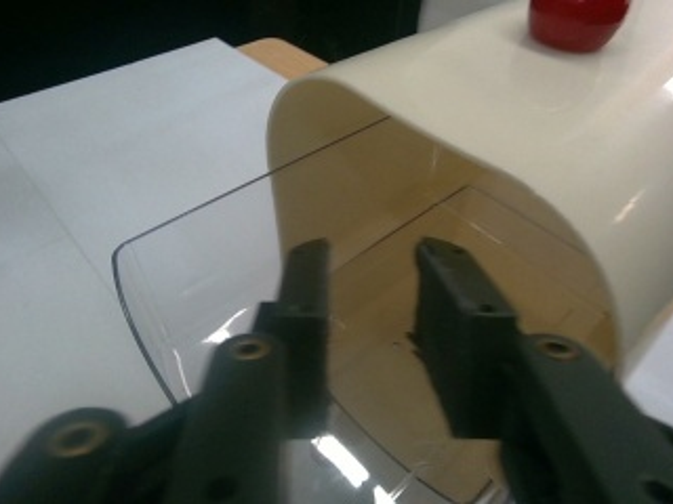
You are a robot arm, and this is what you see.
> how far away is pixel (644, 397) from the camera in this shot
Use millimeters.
286 millimeters.
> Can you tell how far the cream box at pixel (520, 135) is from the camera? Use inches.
3.9 inches.
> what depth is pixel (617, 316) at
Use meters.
0.085 meters.
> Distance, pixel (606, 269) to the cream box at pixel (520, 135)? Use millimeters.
33 millimeters.
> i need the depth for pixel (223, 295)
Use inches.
12.9 inches.
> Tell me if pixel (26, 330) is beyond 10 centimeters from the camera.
Yes.
